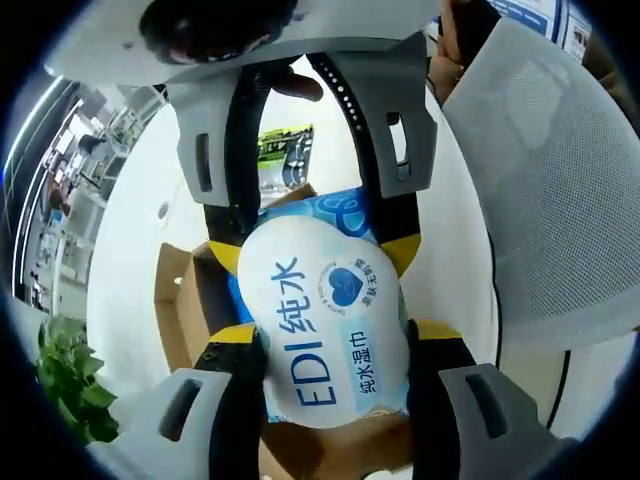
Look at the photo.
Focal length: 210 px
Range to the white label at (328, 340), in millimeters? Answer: Looks like 83 millimeters.
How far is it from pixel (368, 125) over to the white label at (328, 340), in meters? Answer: 0.085 meters or so.
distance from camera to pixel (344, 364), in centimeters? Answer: It's roughly 7.8 centimeters from the lens.
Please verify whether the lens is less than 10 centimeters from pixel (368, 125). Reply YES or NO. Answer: YES.
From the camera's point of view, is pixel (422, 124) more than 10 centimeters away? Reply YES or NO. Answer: NO.
